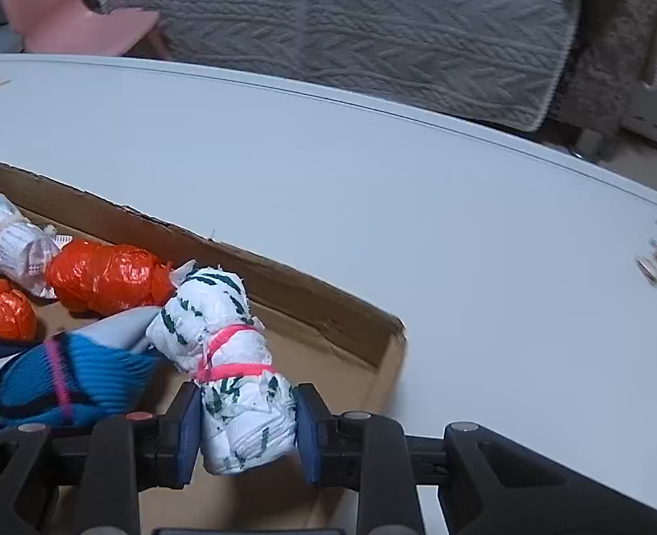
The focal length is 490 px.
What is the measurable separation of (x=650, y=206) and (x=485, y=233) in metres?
0.16

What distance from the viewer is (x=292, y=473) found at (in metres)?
0.21

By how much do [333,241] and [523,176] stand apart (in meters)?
0.16

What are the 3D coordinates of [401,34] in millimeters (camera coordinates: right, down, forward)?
(169, -487, 950)

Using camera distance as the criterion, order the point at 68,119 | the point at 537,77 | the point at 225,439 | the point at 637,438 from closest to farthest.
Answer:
1. the point at 225,439
2. the point at 637,438
3. the point at 68,119
4. the point at 537,77

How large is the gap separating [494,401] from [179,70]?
378 mm

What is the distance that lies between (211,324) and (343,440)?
5.5 cm

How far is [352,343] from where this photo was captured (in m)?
0.23

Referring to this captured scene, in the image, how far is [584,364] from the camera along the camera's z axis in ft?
0.82

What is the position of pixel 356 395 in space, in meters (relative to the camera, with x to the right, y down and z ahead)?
(0.014, 0.061, 0.230)

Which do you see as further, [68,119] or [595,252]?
[68,119]

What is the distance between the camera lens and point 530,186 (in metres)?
0.33

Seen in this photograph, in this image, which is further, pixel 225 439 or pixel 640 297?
pixel 640 297

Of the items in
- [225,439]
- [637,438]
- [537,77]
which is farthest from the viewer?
[537,77]

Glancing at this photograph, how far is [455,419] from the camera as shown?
22.9 cm

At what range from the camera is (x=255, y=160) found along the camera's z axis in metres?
0.34

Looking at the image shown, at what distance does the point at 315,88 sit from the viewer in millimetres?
395

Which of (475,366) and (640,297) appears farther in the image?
(640,297)

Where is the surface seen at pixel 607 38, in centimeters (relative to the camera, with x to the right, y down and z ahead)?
(59.8, -46.8, 82.1)

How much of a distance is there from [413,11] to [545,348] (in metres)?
0.86

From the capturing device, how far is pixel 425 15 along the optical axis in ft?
2.97

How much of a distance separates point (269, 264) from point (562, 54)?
934mm

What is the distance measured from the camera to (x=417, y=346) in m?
0.25
